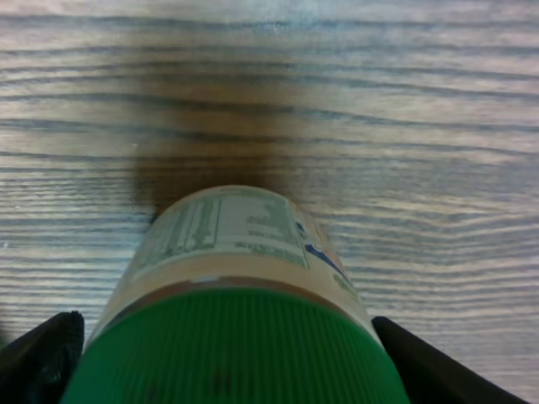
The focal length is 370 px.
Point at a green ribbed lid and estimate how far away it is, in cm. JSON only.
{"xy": [222, 346], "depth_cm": 5.5}
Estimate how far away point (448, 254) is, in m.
0.126
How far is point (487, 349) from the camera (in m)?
0.139
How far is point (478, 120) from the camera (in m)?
0.111
